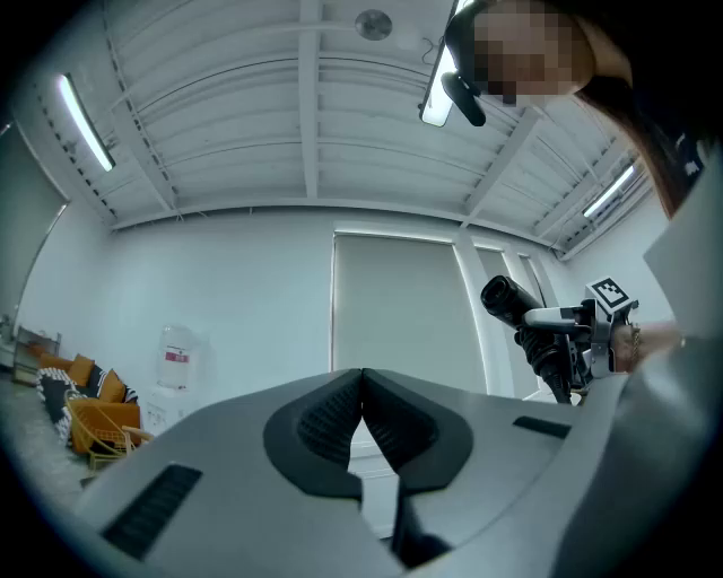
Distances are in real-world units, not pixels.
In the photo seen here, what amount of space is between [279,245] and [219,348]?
1.184 meters

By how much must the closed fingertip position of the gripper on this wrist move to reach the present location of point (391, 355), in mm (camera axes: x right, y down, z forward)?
(270, 603, 1498)

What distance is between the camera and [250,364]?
47.35 inches

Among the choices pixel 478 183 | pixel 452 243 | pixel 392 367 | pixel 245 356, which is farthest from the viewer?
pixel 452 243

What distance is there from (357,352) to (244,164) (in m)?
2.399

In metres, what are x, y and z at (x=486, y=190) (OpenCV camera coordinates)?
(1.600, -1.284, 1.757)

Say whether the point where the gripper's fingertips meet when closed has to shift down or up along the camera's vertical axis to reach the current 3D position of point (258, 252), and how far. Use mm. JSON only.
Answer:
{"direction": "up", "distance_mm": 447}

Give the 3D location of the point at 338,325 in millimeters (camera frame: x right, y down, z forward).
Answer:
(-244, 364, 1641)

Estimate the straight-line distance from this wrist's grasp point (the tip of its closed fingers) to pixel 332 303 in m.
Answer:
1.634

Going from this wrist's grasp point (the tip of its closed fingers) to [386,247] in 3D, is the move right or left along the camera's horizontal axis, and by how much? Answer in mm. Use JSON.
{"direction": "right", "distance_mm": 298}

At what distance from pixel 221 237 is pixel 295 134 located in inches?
56.03

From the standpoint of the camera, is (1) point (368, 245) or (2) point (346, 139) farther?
(1) point (368, 245)

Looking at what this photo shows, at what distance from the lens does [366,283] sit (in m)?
1.888

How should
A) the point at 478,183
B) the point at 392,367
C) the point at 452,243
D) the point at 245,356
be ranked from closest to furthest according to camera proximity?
the point at 245,356, the point at 392,367, the point at 478,183, the point at 452,243

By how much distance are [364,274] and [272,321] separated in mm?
1071

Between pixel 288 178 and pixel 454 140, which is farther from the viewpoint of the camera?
pixel 288 178

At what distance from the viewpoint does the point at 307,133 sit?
117.3cm

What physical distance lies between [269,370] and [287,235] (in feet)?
4.636

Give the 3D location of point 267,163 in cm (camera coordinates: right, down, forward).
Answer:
(-106.6, -139.8, 149.6)

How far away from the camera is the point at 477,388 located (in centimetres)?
157.4

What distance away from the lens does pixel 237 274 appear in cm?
151.1

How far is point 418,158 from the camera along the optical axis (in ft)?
5.207

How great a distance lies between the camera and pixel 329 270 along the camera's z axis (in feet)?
5.541

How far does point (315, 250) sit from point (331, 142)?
1147 millimetres

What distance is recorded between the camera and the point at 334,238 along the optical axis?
6.705ft

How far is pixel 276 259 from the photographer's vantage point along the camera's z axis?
165.3 cm
